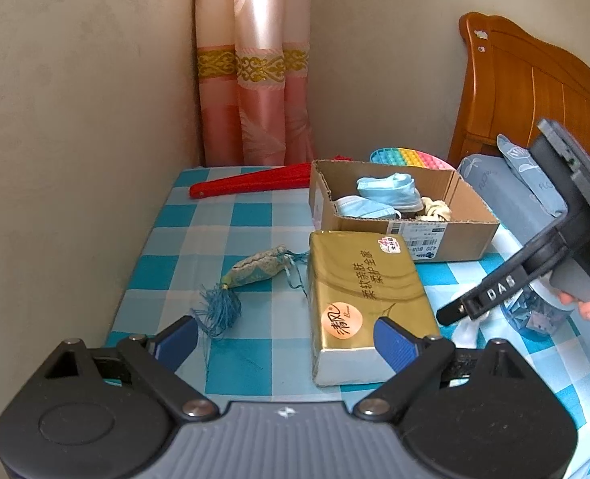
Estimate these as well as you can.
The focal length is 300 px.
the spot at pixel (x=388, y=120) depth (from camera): 112.5 centimetres
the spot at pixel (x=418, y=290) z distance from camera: 22.9 centimetres
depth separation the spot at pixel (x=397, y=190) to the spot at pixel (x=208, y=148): 28.8 centimetres
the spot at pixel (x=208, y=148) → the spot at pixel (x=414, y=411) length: 66.1 centimetres
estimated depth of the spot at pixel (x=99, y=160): 23.6 centimetres
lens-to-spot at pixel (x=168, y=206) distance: 42.0 centimetres
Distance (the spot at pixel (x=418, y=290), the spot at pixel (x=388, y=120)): 108.1 centimetres
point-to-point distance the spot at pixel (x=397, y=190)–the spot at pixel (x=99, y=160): 32.7 centimetres
